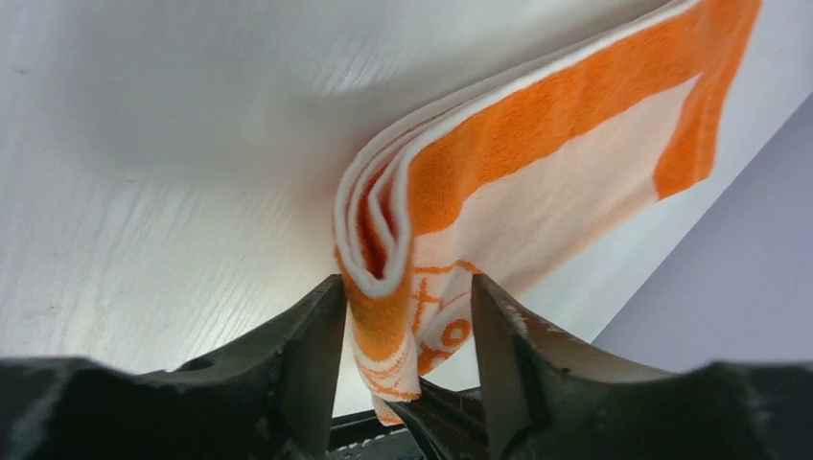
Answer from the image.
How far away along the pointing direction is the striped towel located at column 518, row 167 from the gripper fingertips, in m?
0.086

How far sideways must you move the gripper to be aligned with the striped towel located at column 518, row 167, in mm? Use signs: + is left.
-59

